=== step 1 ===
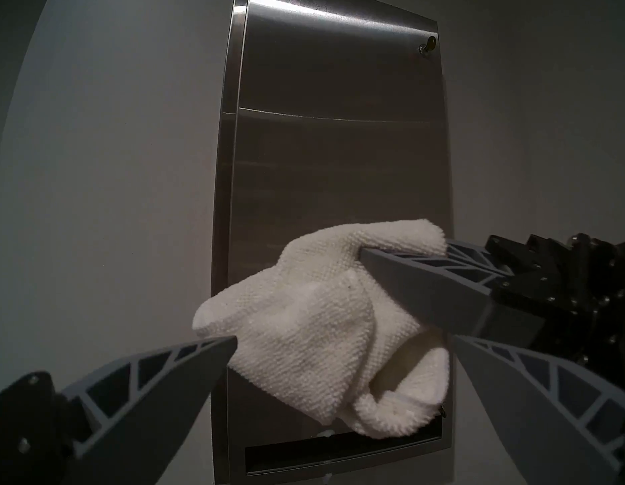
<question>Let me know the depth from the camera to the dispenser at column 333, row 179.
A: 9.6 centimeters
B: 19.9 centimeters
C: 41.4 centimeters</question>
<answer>C</answer>
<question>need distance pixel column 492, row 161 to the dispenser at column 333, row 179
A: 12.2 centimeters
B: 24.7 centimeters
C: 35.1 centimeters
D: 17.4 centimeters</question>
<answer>C</answer>
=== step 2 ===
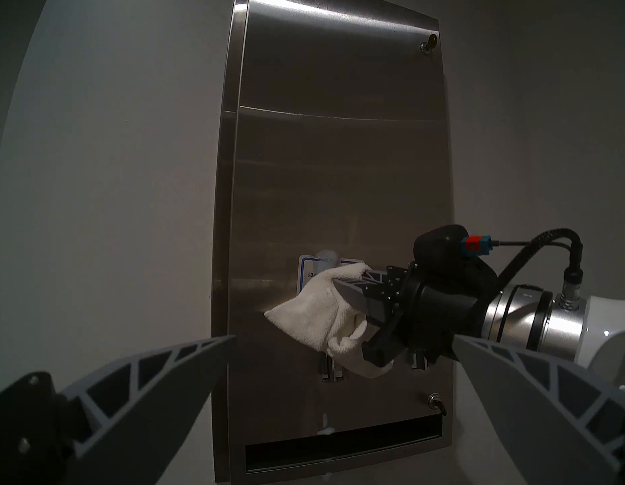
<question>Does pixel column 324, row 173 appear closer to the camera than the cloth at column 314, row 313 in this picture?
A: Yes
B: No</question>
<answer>B</answer>
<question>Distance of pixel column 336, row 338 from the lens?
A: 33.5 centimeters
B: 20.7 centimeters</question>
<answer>A</answer>
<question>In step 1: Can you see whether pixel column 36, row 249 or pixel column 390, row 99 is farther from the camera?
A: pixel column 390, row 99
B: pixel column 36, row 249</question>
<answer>A</answer>
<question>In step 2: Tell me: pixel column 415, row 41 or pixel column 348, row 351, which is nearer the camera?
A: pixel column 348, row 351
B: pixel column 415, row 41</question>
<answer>A</answer>
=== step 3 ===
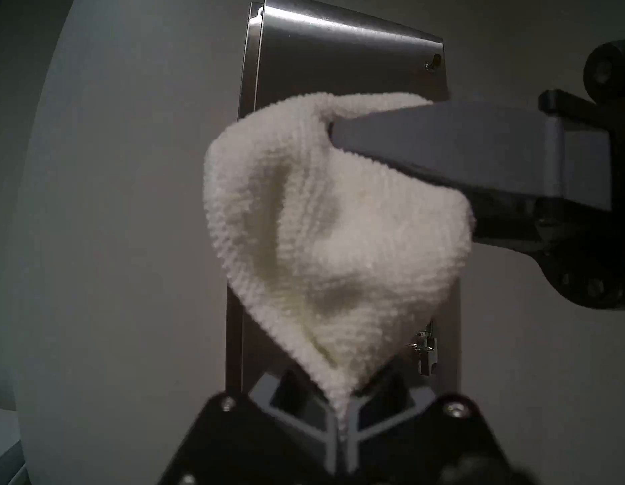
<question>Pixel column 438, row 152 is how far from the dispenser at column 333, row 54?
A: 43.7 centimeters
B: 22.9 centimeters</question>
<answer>A</answer>
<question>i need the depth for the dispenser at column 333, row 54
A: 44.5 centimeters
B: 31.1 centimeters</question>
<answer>A</answer>
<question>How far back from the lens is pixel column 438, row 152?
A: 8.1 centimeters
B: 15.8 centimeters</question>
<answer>A</answer>
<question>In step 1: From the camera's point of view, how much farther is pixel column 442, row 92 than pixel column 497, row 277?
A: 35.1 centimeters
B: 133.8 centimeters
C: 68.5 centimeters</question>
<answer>A</answer>
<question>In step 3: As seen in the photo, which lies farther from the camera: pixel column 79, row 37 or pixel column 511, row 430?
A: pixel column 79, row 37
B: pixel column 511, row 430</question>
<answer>B</answer>
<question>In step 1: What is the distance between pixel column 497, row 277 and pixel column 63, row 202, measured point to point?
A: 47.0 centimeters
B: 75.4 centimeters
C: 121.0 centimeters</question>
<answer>A</answer>
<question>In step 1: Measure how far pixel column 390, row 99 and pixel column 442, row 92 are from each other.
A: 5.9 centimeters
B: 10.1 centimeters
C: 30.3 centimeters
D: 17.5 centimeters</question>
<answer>B</answer>
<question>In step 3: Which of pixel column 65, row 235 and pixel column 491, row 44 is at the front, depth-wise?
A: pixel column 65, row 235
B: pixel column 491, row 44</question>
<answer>A</answer>
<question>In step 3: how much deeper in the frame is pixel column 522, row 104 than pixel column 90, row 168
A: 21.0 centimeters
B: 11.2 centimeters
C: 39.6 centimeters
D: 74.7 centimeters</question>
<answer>A</answer>
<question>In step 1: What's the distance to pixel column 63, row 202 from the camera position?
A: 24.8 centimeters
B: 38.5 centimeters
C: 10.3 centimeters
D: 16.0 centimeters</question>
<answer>B</answer>
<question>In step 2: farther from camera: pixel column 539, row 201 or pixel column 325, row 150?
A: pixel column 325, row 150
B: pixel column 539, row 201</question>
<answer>B</answer>
